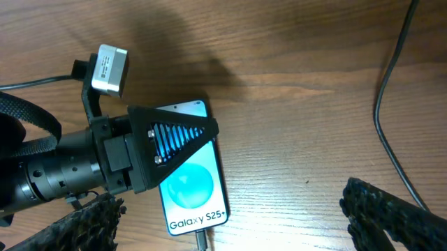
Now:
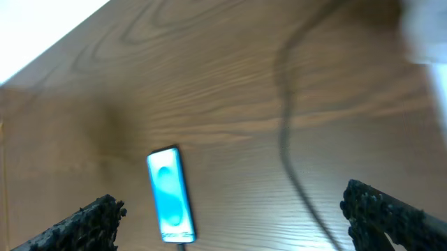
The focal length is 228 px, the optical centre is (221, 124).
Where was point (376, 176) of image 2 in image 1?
out of view
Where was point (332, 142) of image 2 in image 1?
[446, 101]
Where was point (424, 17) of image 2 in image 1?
out of view
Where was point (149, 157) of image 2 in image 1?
hidden
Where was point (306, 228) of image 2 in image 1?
hidden
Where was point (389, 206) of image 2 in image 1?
on the gripper
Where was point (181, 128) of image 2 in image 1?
[219, 76]
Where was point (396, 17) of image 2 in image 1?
out of view
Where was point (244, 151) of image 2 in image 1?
[317, 109]
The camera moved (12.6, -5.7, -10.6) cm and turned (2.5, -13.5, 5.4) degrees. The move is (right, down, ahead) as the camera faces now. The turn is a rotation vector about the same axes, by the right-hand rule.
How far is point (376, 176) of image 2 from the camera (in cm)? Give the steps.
Match in image 1: out of view, so can't triangulate
Depth by eye ~ 24.3 cm
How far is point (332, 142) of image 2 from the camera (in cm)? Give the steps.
Match in image 1: (446, 101)
Lens distortion: small
Without the rotation = (446, 101) rotated by (-2.5, 13.5, -5.4) degrees = (581, 74)
Shift in x = 581 - 332 = 249 px
Pixels from centre = 581 - 221 = 360 px
Depth = (focal length * move right - pixels from centre * move ahead) / shift = (228 * 12.6 - 360 * (-10.6)) / 249 = (2872.8 - (-3816)) / 249 = 6688.8 / 249 = 26.9 cm
